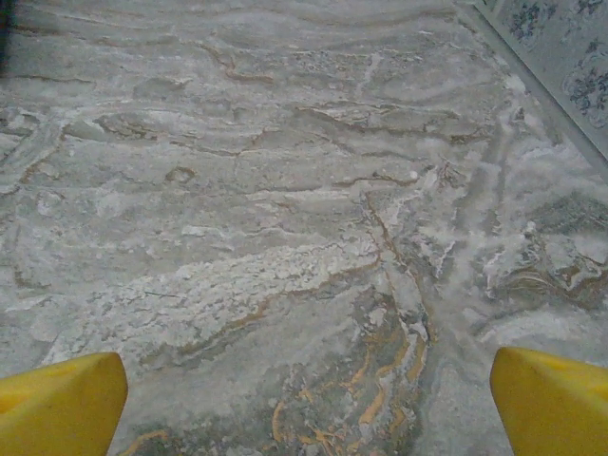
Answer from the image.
Of the spot at pixel 265,413 and the spot at pixel 350,60, the one with the larger depth is the spot at pixel 350,60.
In this photo, of the spot at pixel 378,92 and the spot at pixel 305,406, the one closer to the camera is the spot at pixel 305,406.
From where the picture was taken, the spot at pixel 417,78 is about 0.254 m away.
From the viewpoint of this photo, the spot at pixel 251,346 is 0.144 m away.
A string stretched from the spot at pixel 305,406 to the spot at pixel 350,60 would measure 0.226 m.
The Euclidean distance from the spot at pixel 239,195 to the spot at pixel 417,78 measures 0.155 m.
The scene depth at the spot at pixel 239,195 is 0.186 m.
